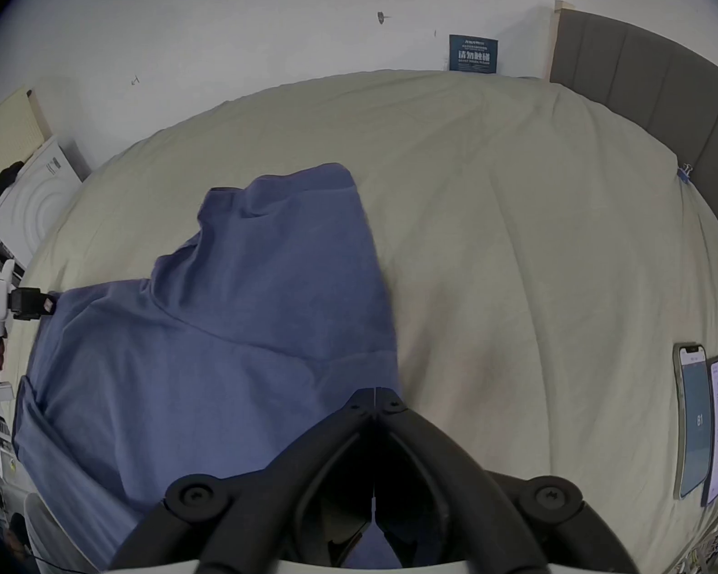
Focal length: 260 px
Seen from the camera, the surface at (305,143) lies at a depth of 31.6 cm.
Seen from the camera, the surface at (389,275) lies at a depth of 18.3 cm.
Seen from the camera, the surface at (573,164) lies at a depth of 23.1 cm.
Seen from the camera, the surface at (205,162) lies at a depth of 34.6 cm.
Seen from the camera, the surface at (500,188) lies at a depth of 22.0 cm.
Seen from the camera, the surface at (249,278) lies at a depth of 20.0 cm.
